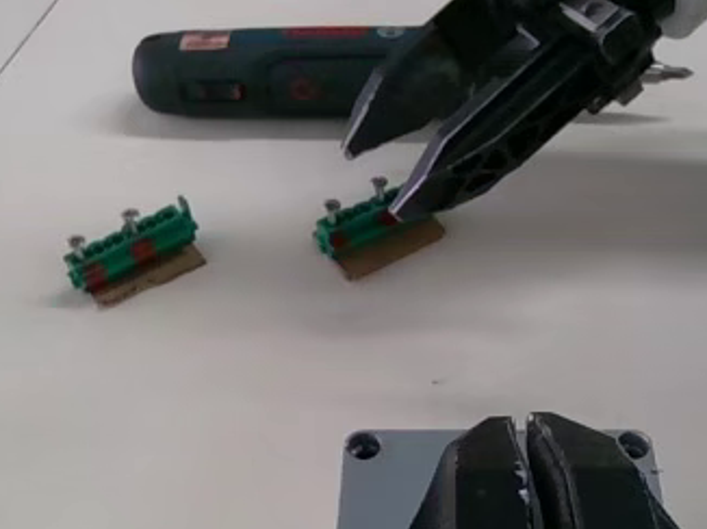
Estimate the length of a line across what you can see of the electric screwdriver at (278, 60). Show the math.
Real span ≈ 3.6 cm
Opposite edges: (278, 29), (278, 118)
Span in the image = 118 - 29 = 89 px
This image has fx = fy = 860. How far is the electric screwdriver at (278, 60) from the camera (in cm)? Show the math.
Distance from the camera = focal length × real span / span in the image = 860 × 3.6 / 89 = 34.8 cm
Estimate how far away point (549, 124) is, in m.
0.279
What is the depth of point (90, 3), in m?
0.454
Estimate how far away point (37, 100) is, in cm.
39.5
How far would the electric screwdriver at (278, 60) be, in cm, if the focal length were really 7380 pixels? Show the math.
Distance from the camera = focal length × real span / span in the image = 7380 × 3.6 / 89 = 298.5 cm
